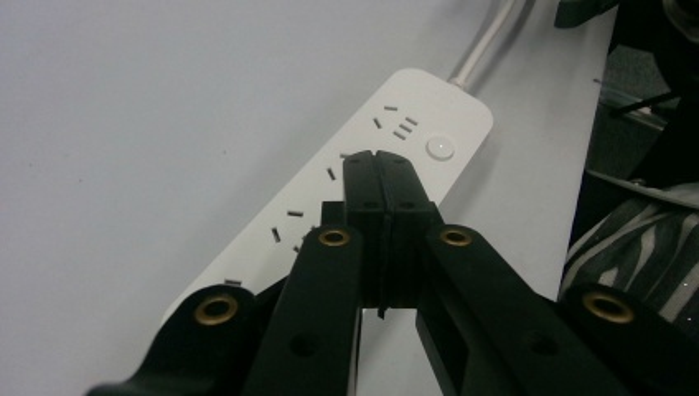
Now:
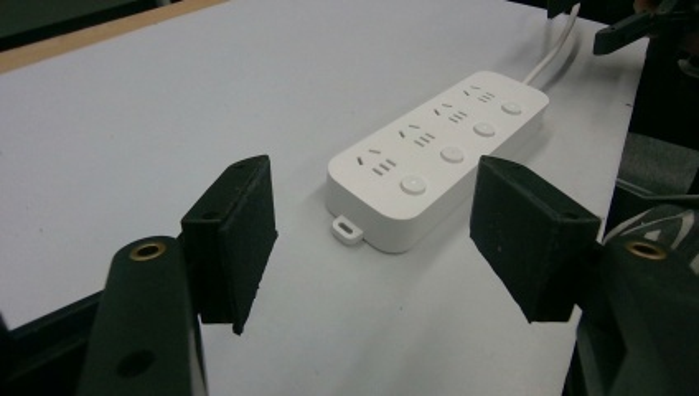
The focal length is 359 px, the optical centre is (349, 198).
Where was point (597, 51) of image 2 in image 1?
[561, 22]
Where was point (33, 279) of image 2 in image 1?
out of view
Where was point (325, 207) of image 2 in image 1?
hidden
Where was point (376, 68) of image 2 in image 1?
[260, 50]
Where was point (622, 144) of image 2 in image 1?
[583, 157]
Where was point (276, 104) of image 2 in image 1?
[109, 149]
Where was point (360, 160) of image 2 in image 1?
hidden
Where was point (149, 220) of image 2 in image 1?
out of view
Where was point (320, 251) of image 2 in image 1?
out of view
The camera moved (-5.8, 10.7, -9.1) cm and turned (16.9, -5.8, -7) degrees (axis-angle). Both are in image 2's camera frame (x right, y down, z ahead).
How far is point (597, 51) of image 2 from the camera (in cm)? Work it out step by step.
Same point in image 1: (561, 22)
Lens distortion: small
Corrected for the turn = (561, 22) rotated by (-16.9, 5.8, 7) degrees = (606, 160)
Disparity in y = 160 - 51 = 109 px
Pixels from centre = 160 - 198 = -38 px
Depth = (focal length · move down - pixels from centre · move ahead) / disparity = (359 · 10.7 - (-38) · (-9.1)) / 109 = (3841.3 - 345.8) / 109 = 3495.5 / 109 = 32.1 cm
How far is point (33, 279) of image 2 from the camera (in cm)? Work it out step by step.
Same point in image 1: out of view, so can't triangulate
Estimated depth ≈ 19.7 cm
